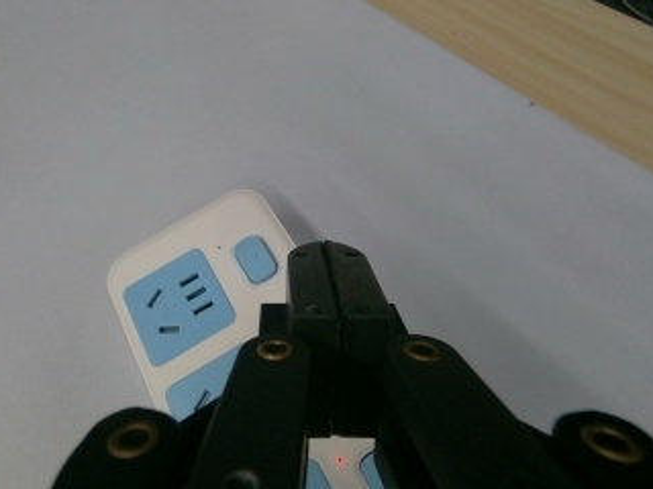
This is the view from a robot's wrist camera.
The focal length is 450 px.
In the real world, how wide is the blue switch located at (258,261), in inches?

0.5 in.

